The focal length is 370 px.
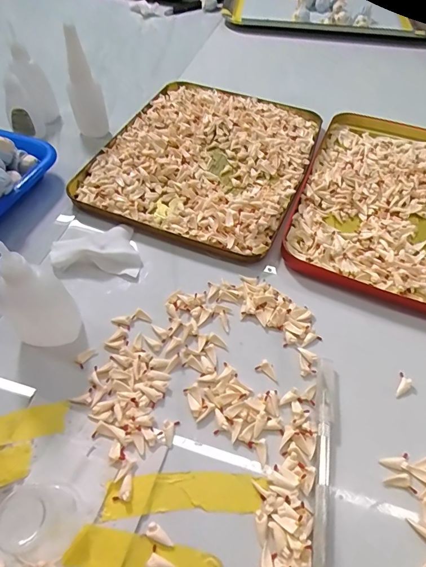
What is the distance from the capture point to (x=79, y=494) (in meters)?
0.210

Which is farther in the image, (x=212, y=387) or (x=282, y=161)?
(x=282, y=161)

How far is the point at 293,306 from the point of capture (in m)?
0.291

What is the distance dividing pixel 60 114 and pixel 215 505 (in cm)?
43.8

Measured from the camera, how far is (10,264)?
0.211 metres

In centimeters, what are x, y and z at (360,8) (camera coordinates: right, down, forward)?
(24.0, -44.9, 60.5)

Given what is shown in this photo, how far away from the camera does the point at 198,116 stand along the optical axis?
0.425m

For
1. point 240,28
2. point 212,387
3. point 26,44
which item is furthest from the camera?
point 240,28

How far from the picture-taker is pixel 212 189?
362 mm

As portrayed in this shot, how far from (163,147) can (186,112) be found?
2.76 inches

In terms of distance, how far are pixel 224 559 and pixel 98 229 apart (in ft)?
0.859

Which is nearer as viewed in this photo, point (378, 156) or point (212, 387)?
point (212, 387)

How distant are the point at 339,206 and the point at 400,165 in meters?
0.094

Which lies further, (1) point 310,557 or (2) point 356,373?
(2) point 356,373

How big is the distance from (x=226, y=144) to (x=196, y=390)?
27.9cm

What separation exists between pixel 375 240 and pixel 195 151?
0.204m

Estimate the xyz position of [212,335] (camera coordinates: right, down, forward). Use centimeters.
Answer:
(-0.1, 3.8, 27.4)

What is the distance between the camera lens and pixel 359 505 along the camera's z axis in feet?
0.707

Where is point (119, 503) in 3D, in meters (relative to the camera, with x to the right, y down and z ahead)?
(-0.053, 0.125, 0.211)

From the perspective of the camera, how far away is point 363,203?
0.357 meters

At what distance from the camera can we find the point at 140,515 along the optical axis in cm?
20.9

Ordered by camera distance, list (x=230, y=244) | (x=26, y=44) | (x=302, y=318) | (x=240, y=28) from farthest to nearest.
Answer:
(x=240, y=28)
(x=26, y=44)
(x=230, y=244)
(x=302, y=318)

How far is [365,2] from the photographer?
0.616 meters
